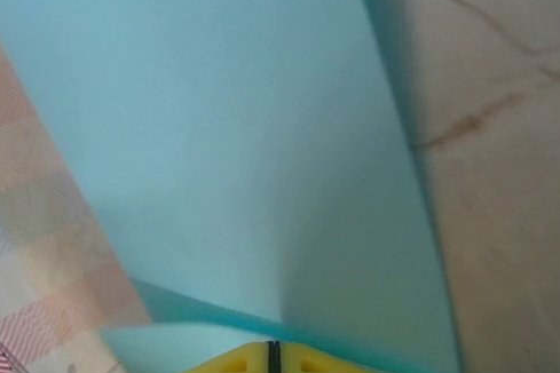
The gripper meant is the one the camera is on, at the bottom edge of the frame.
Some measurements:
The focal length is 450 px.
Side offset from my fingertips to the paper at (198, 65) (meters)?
Left: 0.014 meters.
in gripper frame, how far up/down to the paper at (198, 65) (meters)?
Up: 0.058 meters.
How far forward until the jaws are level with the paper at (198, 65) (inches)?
0.5 inches.
